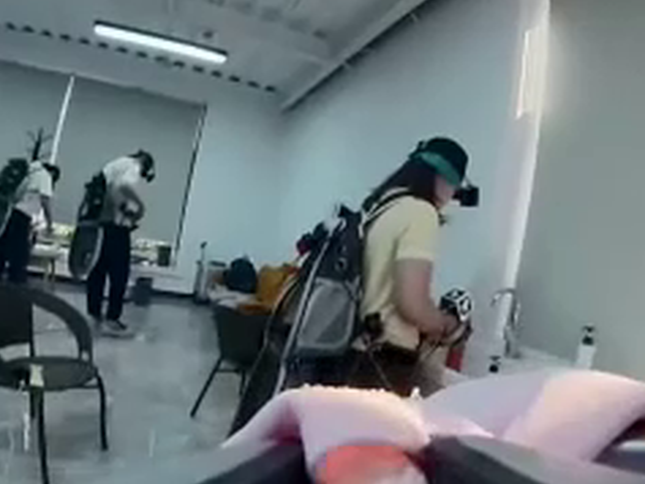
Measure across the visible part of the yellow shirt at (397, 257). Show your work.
Actual size ≈ 39.4 cm
Endpoints: (383, 339), (408, 197)
Size in the image = √((408 - 383)² + (339 - 197)²) = 144 px
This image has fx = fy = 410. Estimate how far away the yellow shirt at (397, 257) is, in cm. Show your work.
Depth = focal length · actual size / size in the image = 410 · 39.4 / 144 = 112.2 cm
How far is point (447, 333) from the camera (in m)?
1.133
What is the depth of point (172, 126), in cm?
430.0
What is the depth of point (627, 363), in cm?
122.2
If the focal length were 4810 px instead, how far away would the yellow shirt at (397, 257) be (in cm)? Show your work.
Depth = focal length · actual size / size in the image = 4810 · 39.4 / 144 = 1316.1 cm
